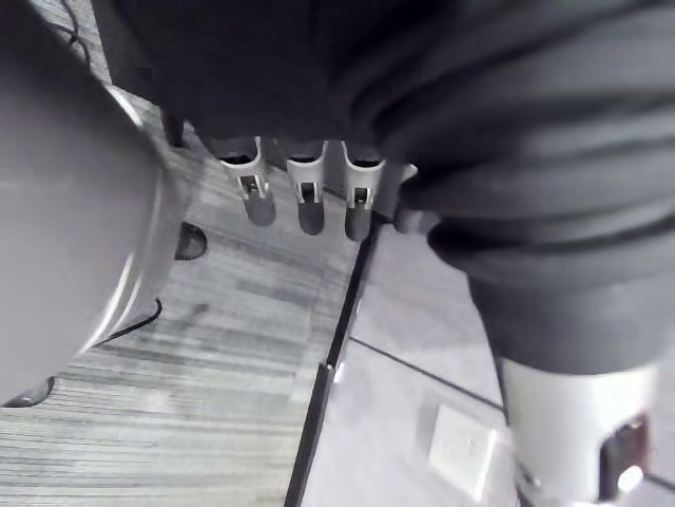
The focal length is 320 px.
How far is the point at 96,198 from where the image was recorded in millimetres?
126

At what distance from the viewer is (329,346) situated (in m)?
0.81

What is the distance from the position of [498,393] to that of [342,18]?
0.49 m

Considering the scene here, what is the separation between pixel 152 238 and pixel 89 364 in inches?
21.09

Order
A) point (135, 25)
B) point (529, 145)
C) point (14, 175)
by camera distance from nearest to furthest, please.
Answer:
point (529, 145), point (135, 25), point (14, 175)

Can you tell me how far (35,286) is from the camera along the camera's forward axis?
0.11 m

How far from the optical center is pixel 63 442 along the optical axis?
1.800ft

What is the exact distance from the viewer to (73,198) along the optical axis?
115 millimetres

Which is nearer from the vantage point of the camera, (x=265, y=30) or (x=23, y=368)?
(x=265, y=30)

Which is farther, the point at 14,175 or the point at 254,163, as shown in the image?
the point at 254,163

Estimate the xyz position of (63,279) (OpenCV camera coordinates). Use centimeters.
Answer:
(-11.0, 0.5, 12.4)

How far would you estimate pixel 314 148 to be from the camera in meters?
0.13

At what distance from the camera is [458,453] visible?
476mm

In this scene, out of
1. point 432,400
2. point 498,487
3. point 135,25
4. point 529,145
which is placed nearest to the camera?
point 529,145

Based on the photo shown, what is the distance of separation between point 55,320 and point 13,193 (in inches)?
2.33

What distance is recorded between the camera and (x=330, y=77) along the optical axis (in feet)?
0.22

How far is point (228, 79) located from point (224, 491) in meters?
0.87

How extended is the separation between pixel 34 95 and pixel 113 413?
2.194 feet

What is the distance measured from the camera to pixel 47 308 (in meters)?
0.12

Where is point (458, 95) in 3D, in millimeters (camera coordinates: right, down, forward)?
(18, -28, 51)

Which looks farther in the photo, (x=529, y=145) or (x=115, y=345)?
(x=115, y=345)

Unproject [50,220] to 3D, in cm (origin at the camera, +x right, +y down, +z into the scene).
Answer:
(-10.1, -1.6, 10.8)

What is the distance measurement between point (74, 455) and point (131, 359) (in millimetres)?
188
